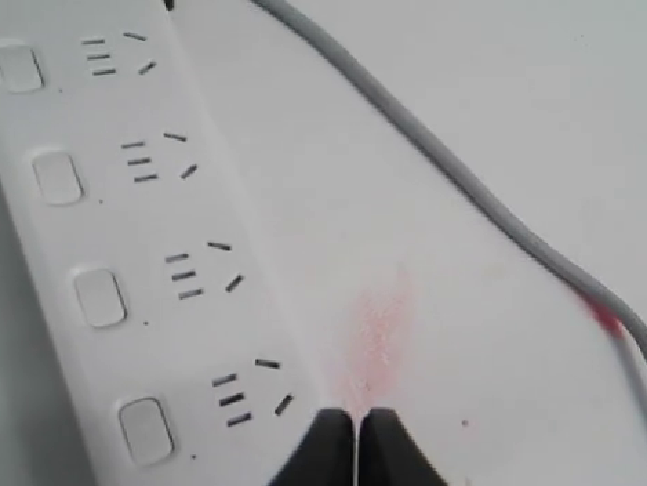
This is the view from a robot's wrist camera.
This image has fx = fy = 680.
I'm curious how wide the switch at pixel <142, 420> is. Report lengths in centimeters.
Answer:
1.1cm.
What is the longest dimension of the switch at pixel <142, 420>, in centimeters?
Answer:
1.8cm.
